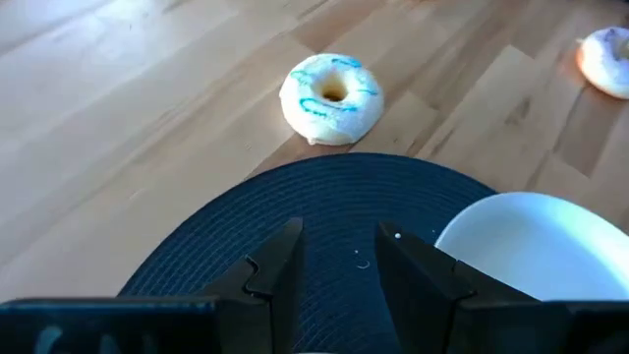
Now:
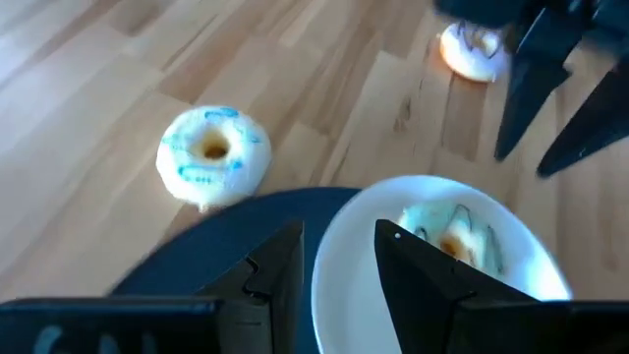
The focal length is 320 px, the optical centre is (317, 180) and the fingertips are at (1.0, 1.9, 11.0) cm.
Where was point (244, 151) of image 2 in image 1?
[361, 99]
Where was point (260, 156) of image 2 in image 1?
[374, 108]
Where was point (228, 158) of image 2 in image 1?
[344, 102]
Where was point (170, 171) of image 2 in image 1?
[292, 101]
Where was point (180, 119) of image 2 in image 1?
[309, 60]
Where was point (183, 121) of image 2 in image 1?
[312, 61]
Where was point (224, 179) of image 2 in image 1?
[338, 118]
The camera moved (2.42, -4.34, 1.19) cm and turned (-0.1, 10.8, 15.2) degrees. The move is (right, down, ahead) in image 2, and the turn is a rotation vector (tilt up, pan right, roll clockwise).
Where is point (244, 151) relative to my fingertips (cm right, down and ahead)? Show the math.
In image 1: (361, 99)
Lens distortion: small
Without the rotation = (361, 99) rotated by (0.1, -10.8, -15.2) degrees = (278, 98)
Disparity in y = 98 - 151 = -53 px
Pixels from centre = 98 - 180 = -82 px
Depth = (focal length × move down - pixels from centre × move ahead) / disparity = (320 × (-4.34) - (-82) × 1.19) / (-53) = (-1388.8 - (-97.58)) / (-53) = -1291.22 / (-53) = 24.4 cm
Right of the camera = (x - centre x) × depth / focal length = (244 - 317) × 24.4 / 320 = -5.6 cm
Down from the camera = (y - centre y) × depth / focal length = (151 - 180) × 24.4 / 320 = -2.2 cm
Offset = (right, down, depth) - fingertips = (-5.6, -2.2, 24.4) - (1.0, 1.9, 11.0) = (-6.6, -4.1, 13.4) cm
Between the fingers? no
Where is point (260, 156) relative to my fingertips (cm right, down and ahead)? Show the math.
In image 1: (374, 108)
Lens distortion: small
Without the rotation = (374, 108) rotated by (0.1, -10.8, -15.2) degrees = (293, 104)
Disparity in y = 104 - 156 = -52 px
Pixels from centre = 104 - 180 = -76 px
Depth = (focal length × move down - pixels from centre × move ahead) / disparity = (320 × (-4.34) - (-76) × 1.19) / (-52) = (-1388.8 - (-90.44)) / (-52) = -1298.36 / (-52) = 25.0 cm
Right of the camera = (x - centre x) × depth / focal length = (260 - 317) × 25.0 / 320 = -4.5 cm
Down from the camera = (y - centre y) × depth / focal length = (156 - 180) × 25.0 / 320 = -1.9 cm
Offset = (right, down, depth) - fingertips = (-4.5, -1.9, 25.0) - (1.0, 1.9, 11.0) = (-5.5, -3.8, 14.0) cm
Between the fingers? no
